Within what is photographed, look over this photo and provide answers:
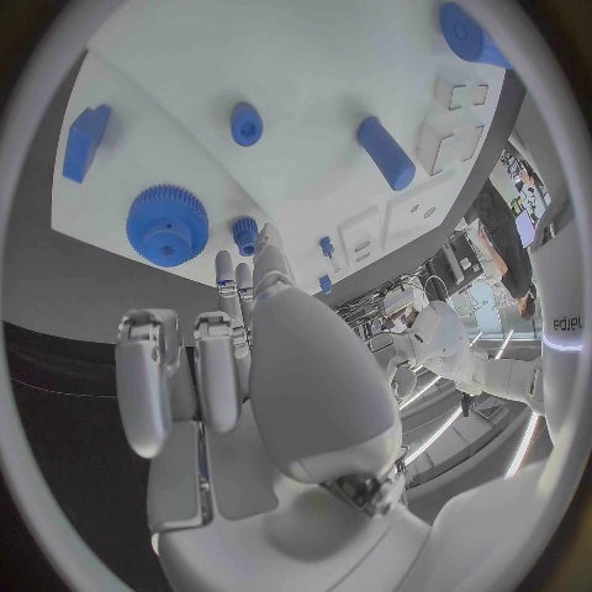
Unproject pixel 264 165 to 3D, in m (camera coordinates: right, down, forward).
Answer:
(-0.015, -0.060, 0.084)

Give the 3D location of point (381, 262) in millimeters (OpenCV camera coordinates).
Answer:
(206, -63, 343)

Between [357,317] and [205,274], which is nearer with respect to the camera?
[205,274]

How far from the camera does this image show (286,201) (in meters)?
0.12

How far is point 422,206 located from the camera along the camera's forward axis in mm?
172

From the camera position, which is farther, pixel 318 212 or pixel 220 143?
pixel 318 212

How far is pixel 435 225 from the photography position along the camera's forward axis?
24.6cm

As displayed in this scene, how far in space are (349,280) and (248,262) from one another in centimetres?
27.5

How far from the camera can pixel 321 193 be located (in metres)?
0.12

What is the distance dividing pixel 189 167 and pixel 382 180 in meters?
0.16

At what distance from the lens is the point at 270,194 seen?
0.341 feet

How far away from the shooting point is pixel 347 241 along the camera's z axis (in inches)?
7.69

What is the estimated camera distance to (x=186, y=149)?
0.222ft

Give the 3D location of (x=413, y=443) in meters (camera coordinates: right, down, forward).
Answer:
(3.072, 2.948, 2.866)

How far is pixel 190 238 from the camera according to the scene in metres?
0.10

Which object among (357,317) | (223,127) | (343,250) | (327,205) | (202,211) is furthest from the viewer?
(357,317)

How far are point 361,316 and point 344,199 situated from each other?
2.004 feet

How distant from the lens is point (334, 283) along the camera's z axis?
344 millimetres

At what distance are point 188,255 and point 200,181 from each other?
0.04m

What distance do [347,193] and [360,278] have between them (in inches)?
11.40

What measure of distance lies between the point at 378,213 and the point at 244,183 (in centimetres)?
14.9

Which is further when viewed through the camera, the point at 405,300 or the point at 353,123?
the point at 405,300

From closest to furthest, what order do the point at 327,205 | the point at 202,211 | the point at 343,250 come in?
the point at 202,211
the point at 327,205
the point at 343,250
